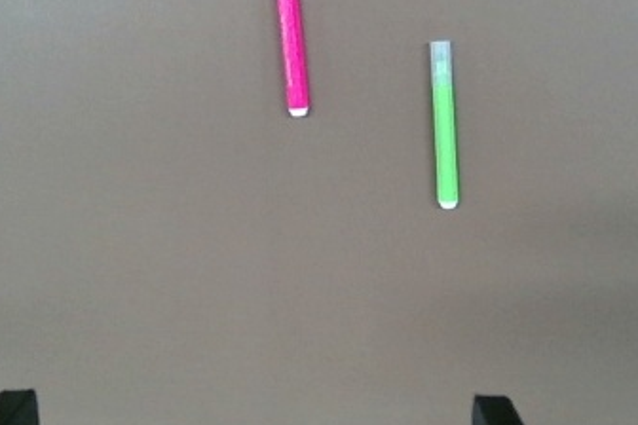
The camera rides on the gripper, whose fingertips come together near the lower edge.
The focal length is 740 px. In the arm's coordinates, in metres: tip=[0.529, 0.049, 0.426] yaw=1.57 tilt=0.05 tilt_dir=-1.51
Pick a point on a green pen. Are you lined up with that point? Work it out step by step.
Green pen: at (441, 48)
Going straight down, the gripper lands at: (320, 157)
Gap right in the picture ≈ 0.095 m
Gap up in the picture ≈ 0.086 m
Picture right, in the arm's axes = (cos(yaw), sin(yaw)) = (cos(1.57), sin(1.57)) = (0.001, 1.000)
Picture up, in the arm's axes = (-sin(yaw), cos(yaw)) = (-1.000, 0.001)
Move = gap right * picture right + gap up * picture up = 0.095 * (0.001, 1.000) + 0.086 * (-1.000, 0.001) = (-0.086, 0.095) m
Target = tip + move = (0.529, 0.049) + (-0.086, 0.095) = (0.443, 0.144) m
Length of the move = sqrt((-0.086)^2 + 0.095^2) = 0.128 m
Lined up (within 0.02 m)? 0.128 >= 0.02, so no
